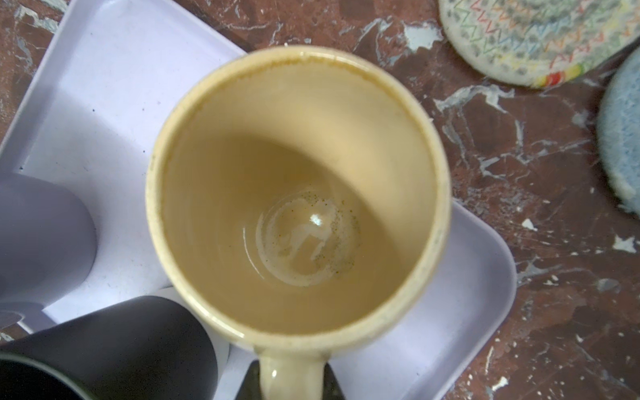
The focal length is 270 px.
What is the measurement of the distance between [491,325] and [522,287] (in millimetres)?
32

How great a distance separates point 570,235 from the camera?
0.567 ft

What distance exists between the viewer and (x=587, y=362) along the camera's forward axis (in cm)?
17.2

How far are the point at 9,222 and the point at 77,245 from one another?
0.125ft

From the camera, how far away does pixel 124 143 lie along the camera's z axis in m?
0.169

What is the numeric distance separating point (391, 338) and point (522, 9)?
0.608 ft

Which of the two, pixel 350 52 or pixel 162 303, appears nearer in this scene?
pixel 162 303

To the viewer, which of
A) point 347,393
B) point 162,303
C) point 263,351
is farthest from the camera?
point 347,393

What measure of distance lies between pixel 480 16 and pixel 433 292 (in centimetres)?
14.6

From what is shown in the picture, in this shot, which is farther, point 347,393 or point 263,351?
point 347,393

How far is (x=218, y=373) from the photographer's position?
0.139 m

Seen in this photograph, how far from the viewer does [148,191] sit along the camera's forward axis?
0.072m

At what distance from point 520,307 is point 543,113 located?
0.344ft

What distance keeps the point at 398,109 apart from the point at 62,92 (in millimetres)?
219

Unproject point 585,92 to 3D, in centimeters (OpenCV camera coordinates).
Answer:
(14.4, -5.4, 17.3)

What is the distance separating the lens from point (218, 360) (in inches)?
5.63

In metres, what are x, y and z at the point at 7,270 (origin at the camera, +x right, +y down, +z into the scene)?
(-0.150, 0.031, 0.111)

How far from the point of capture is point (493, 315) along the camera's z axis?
0.160m

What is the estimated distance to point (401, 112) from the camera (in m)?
0.082

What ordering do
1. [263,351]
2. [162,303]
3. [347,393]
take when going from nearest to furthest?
1. [263,351]
2. [162,303]
3. [347,393]

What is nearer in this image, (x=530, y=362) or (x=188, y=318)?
(x=188, y=318)

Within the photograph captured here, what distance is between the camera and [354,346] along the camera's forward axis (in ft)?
0.236

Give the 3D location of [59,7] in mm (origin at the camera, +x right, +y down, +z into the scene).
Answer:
(-178, -123, 173)
